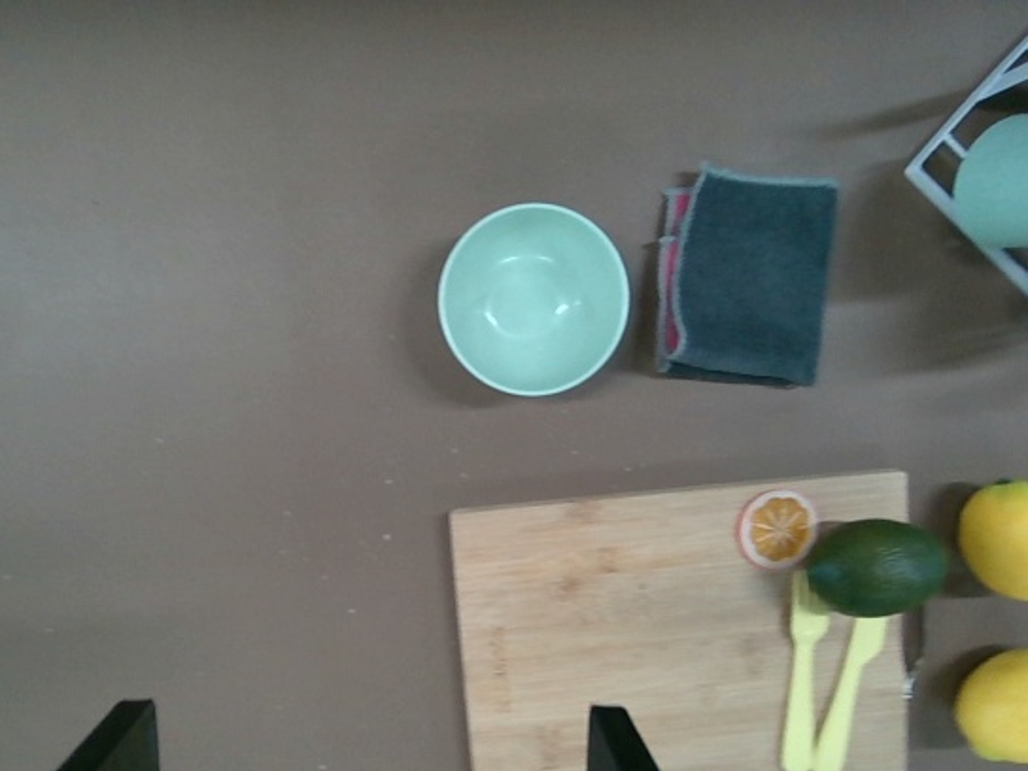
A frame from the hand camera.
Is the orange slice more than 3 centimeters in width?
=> Yes.
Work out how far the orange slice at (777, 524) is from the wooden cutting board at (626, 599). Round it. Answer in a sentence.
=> The direct distance between the orange slice at (777, 524) and the wooden cutting board at (626, 599) works out to 12 centimeters.
